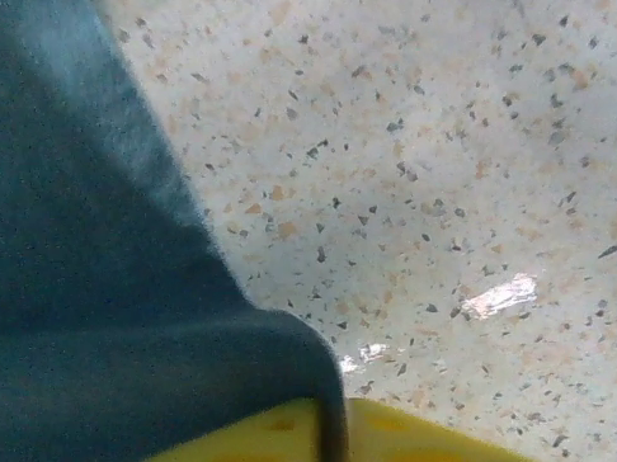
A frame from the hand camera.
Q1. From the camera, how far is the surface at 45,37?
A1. 0.110 meters.

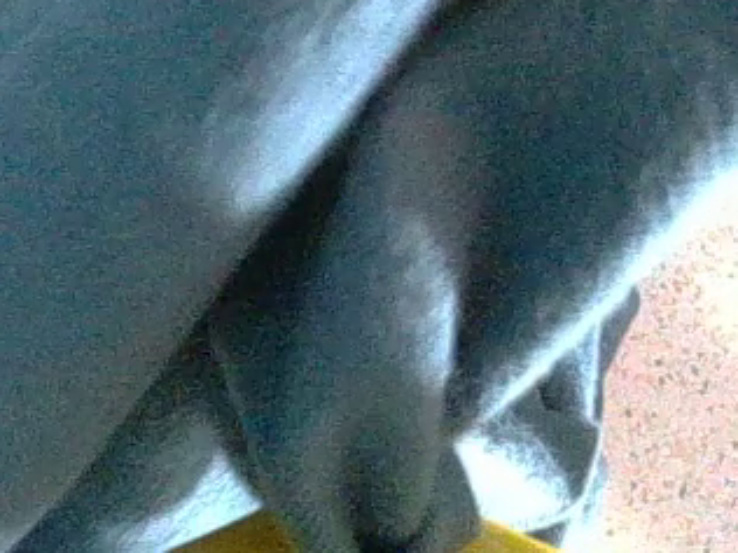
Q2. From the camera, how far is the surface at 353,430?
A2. 0.071 meters.

